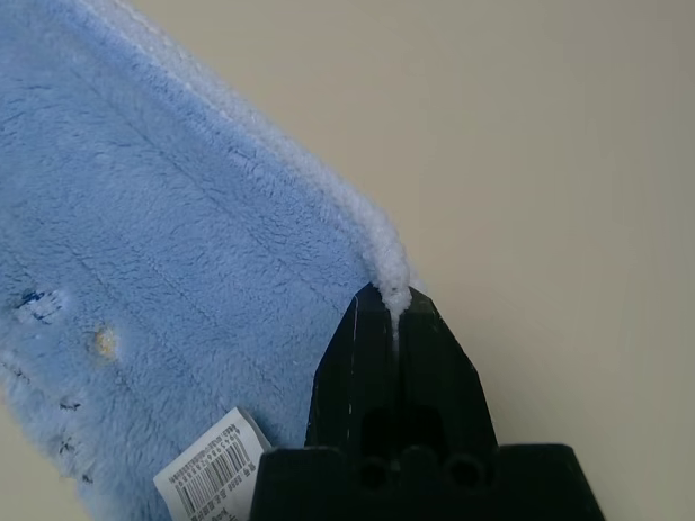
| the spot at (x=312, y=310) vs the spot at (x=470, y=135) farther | the spot at (x=470, y=135) |
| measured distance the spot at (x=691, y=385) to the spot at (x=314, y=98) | 18 centimetres |
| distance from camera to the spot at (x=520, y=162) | 19 centimetres |
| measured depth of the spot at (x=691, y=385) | 17 centimetres |
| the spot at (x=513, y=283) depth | 17 centimetres |
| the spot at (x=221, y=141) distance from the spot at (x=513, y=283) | 12 centimetres |
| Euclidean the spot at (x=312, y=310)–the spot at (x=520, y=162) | 12 centimetres |
